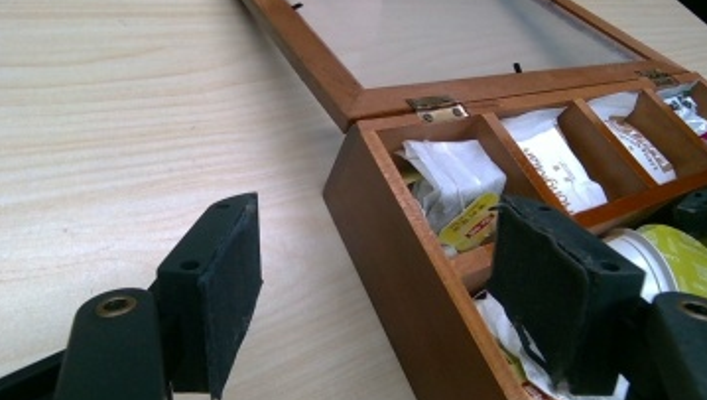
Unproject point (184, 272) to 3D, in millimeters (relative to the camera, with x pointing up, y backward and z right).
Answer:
(-12, -68, -27)

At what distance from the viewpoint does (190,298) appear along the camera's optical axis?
0.224ft

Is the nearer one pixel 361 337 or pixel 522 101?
pixel 361 337

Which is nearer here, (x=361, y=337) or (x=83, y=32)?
(x=361, y=337)

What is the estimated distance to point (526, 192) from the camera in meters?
0.18

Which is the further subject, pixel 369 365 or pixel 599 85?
pixel 599 85

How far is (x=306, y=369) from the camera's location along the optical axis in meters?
0.16

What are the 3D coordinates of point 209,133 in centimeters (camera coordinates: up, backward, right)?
(3.2, -20.4, -6.9)

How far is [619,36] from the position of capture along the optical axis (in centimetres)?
30.7

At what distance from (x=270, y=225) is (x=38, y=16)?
16.4 centimetres

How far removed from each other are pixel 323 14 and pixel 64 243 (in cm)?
21.1

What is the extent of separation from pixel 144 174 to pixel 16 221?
4.8 centimetres

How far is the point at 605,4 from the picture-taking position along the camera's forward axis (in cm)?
44.6

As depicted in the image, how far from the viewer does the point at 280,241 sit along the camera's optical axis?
0.599ft

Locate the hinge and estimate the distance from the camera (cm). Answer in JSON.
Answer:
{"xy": [436, 109], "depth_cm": 18.4}

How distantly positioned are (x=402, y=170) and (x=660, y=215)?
13.2 centimetres

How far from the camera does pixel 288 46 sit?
200mm

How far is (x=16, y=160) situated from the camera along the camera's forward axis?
0.17 metres
